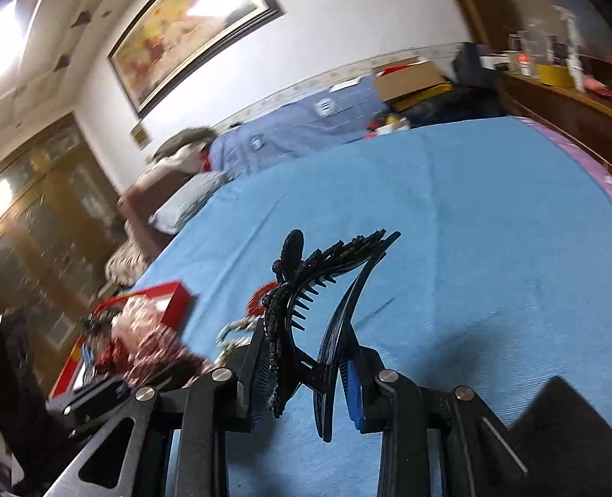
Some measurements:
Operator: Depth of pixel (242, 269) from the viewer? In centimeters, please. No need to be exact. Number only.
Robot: 36
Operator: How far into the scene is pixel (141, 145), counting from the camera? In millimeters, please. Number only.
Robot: 2436
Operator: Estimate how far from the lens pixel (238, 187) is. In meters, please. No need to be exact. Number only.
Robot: 0.70
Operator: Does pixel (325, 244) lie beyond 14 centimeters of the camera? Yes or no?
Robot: Yes.
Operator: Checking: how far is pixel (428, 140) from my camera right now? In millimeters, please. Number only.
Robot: 453
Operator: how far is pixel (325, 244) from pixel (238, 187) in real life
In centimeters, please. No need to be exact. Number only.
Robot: 47
